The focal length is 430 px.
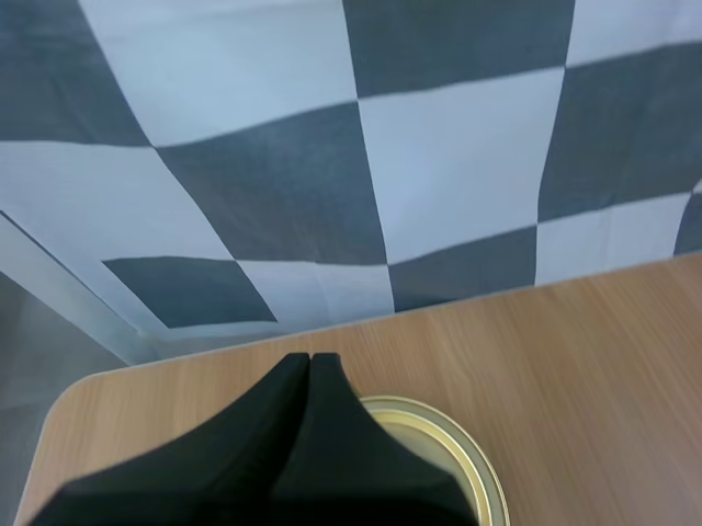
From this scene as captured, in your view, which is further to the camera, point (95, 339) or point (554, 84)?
point (95, 339)

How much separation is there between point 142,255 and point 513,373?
38.8cm

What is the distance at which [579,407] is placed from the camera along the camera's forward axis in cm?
37.0

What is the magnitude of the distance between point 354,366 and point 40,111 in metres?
0.326

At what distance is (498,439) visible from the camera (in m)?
0.365

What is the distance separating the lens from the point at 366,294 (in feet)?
1.602

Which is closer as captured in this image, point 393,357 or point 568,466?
point 568,466

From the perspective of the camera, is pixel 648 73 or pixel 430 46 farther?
pixel 648 73

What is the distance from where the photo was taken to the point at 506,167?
1.281 feet

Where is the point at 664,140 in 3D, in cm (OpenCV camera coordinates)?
(28.3, -11.3, 39.2)

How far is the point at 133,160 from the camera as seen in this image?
33.6 cm

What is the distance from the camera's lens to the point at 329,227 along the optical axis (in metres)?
0.408

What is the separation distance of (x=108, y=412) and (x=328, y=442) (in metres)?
0.452

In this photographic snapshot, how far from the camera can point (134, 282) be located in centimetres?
48.2

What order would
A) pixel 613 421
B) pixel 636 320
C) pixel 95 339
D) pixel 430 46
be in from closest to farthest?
pixel 430 46, pixel 613 421, pixel 636 320, pixel 95 339

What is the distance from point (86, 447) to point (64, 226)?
21.5cm

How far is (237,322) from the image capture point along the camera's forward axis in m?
0.536

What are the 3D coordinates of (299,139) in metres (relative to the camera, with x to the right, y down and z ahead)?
(-0.047, -0.097, 0.338)

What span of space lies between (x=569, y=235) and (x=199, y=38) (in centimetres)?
40.0

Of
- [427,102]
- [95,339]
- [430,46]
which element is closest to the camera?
[430,46]

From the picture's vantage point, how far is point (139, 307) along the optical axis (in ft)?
1.721

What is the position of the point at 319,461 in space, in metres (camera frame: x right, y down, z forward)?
(-0.006, 0.028, 0.060)

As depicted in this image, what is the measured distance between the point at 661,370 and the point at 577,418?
90 mm
